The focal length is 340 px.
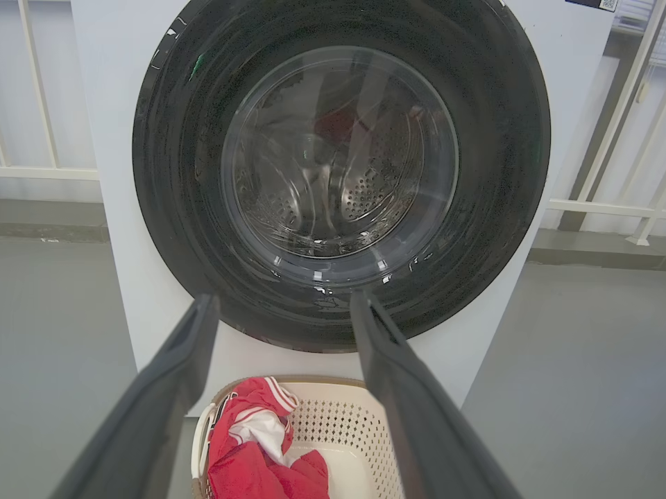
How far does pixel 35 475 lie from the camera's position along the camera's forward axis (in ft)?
1.525

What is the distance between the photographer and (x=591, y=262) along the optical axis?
133.1cm

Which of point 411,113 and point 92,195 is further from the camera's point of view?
point 92,195

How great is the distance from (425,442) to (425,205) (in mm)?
426

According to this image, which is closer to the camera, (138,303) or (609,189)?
(138,303)

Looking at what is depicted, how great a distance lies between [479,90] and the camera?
36.9 centimetres

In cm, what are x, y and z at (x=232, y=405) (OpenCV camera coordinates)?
(-14.4, 22.2, 48.6)

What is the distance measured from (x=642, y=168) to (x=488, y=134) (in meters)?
1.272

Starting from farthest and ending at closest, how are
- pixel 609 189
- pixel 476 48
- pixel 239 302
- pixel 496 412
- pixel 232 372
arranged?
1. pixel 609 189
2. pixel 496 412
3. pixel 232 372
4. pixel 239 302
5. pixel 476 48

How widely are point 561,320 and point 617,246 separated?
57.6 centimetres

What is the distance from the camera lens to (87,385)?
2.022 feet

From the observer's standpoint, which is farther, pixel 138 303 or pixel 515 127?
pixel 138 303

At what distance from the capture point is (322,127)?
42.0 centimetres

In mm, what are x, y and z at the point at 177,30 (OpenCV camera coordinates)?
(-144, -206, 303)

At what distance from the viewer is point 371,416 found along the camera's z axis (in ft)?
1.832

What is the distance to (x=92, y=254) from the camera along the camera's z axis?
103.1 cm

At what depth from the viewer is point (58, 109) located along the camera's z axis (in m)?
0.967

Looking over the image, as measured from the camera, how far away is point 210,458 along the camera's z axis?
41.4 cm

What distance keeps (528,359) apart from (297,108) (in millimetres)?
792

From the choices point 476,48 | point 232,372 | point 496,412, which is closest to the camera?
point 476,48

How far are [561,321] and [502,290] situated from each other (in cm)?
61.9

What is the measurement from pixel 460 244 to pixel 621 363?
724 millimetres

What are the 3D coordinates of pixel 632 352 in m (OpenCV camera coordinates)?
(0.738, 0.255, 0.920)
